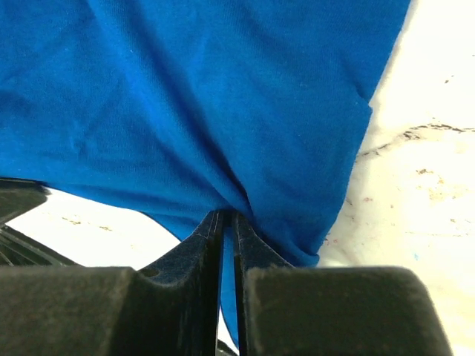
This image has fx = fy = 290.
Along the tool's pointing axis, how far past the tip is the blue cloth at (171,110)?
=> About 17 millimeters
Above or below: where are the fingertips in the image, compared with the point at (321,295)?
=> Above
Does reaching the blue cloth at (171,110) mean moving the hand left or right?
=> Left
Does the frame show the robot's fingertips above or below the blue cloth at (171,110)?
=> Below
